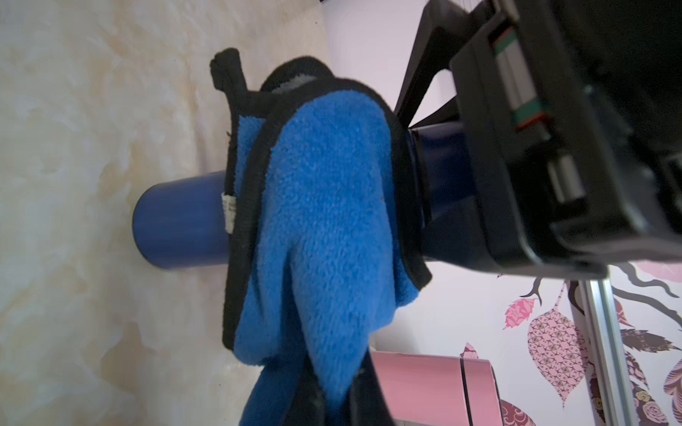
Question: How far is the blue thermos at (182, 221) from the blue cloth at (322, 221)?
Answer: That's roughly 0.134 meters.

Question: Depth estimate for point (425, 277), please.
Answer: 0.111 meters.

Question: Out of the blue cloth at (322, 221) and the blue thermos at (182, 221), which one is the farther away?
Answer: I'd go with the blue thermos.

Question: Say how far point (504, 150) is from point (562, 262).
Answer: Approximately 0.030 meters.

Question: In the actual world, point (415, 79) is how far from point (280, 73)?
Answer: roughly 0.057 meters

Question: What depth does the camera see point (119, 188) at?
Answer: Somewhere near 0.179 meters.

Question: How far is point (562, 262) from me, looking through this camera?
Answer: That's 0.066 meters.

